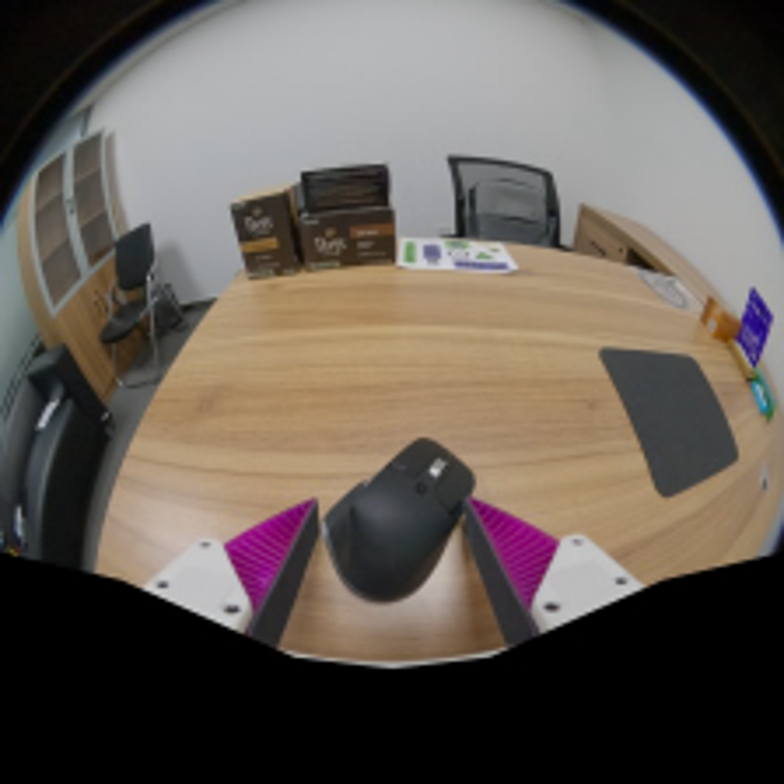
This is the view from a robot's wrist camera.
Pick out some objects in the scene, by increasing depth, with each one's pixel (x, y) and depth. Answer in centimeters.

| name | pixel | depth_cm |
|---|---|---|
| brown cardboard box | [264, 222] | 38.7 |
| brown cardboard box | [365, 236] | 42.7 |
| white printed paper sheet | [414, 253] | 49.4 |
| black chair | [495, 201] | 78.7 |

